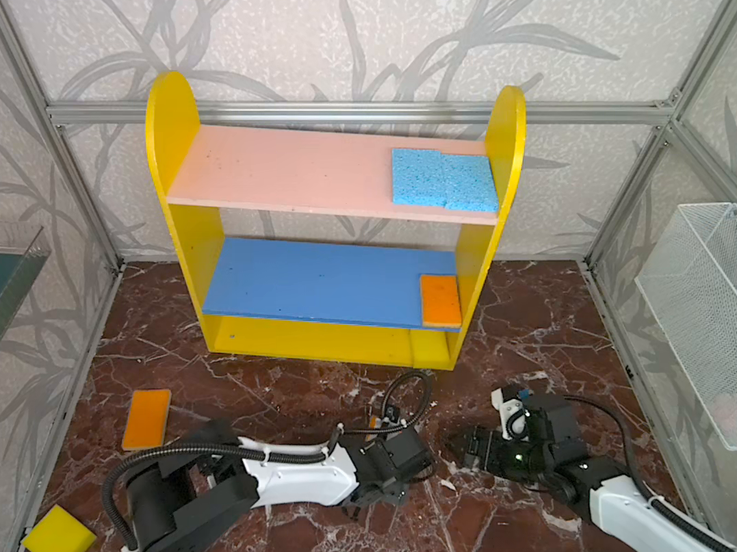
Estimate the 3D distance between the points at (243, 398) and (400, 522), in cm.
37.4
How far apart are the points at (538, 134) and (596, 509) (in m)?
0.744
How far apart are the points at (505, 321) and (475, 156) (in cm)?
45.1
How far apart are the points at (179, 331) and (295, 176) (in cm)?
49.3
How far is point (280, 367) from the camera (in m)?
1.045
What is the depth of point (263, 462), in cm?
51.2
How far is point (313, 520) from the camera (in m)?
0.848
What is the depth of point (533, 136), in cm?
103.8
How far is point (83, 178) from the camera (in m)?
1.075
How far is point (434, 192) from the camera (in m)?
0.739
